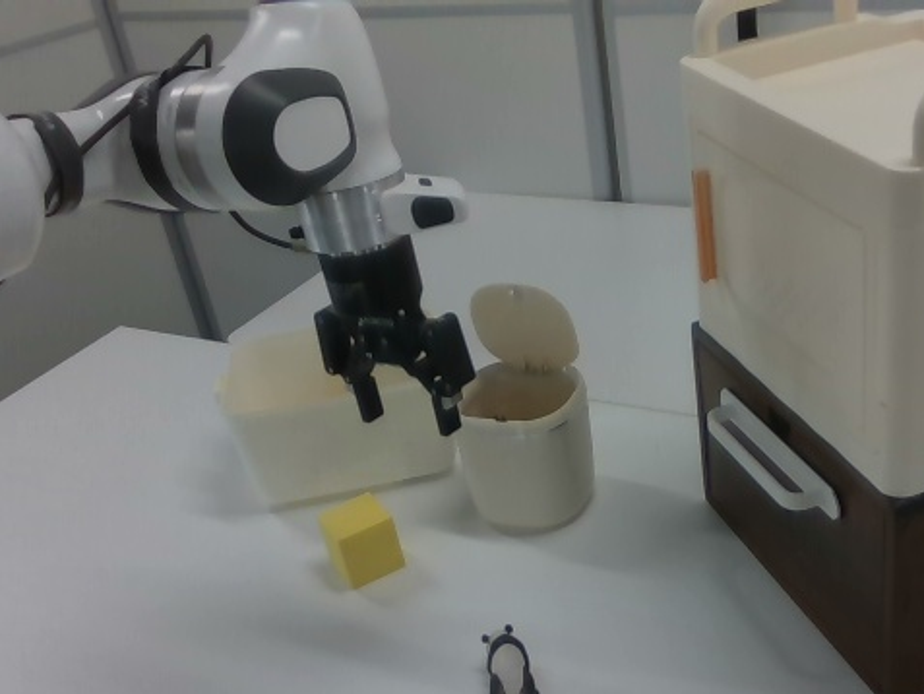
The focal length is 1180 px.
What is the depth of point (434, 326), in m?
0.92
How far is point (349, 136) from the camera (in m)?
0.83
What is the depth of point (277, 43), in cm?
80.2
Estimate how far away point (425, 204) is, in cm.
89.5
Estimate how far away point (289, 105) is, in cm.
77.7
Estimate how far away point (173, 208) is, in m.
0.85
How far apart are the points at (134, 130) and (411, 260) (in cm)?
22.3
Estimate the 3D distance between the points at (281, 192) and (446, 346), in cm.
18.5
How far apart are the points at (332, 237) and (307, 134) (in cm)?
10.6
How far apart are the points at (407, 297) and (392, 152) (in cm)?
11.2
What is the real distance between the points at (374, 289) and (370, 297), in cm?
0.7
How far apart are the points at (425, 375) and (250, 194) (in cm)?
21.6
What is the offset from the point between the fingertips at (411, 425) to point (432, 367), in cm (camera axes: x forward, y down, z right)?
-4.4, -4.6, 2.4
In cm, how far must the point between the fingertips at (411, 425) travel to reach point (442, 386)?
7.3
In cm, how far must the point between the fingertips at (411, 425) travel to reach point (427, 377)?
7.4
